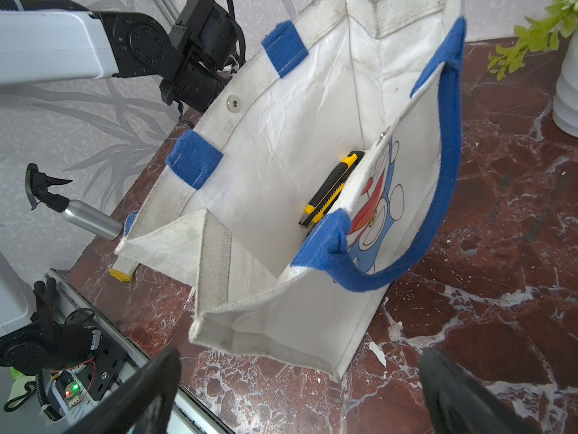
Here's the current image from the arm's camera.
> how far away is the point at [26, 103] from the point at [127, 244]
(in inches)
26.3 in
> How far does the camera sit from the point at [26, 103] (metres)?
0.567 m
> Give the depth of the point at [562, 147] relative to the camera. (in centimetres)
30.9 cm
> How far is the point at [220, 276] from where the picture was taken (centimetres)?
15.3 cm
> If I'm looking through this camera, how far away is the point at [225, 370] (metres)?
0.347 m
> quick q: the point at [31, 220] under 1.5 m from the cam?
yes
